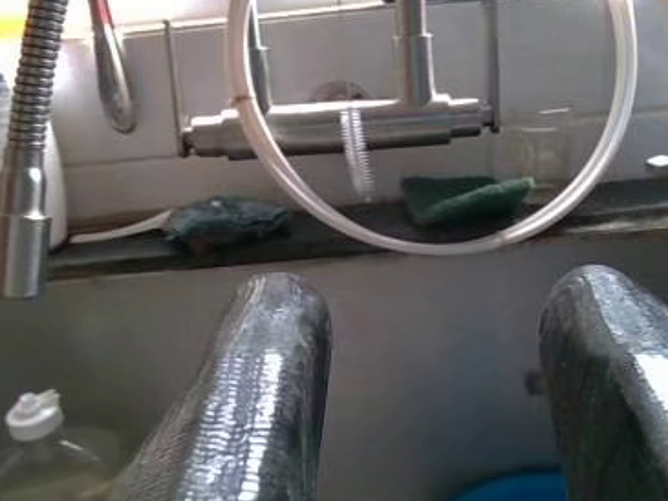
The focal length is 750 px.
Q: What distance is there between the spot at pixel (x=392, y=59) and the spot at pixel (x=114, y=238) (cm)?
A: roughly 20.7cm
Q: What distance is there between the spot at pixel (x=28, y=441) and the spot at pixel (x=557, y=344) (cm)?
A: roughly 38.3cm
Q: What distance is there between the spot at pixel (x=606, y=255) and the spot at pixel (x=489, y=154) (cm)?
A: roughly 9.3cm
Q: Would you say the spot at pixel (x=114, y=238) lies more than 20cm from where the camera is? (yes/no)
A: yes
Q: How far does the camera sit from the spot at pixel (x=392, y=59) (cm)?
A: The camera is 44.1cm from the spot at pixel (x=392, y=59).
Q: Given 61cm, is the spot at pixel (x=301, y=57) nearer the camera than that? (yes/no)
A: yes
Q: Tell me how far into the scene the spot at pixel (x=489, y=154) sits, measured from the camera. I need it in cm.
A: Around 44.0cm.
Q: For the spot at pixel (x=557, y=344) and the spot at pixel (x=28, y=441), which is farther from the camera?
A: The spot at pixel (x=28, y=441), I'd say.
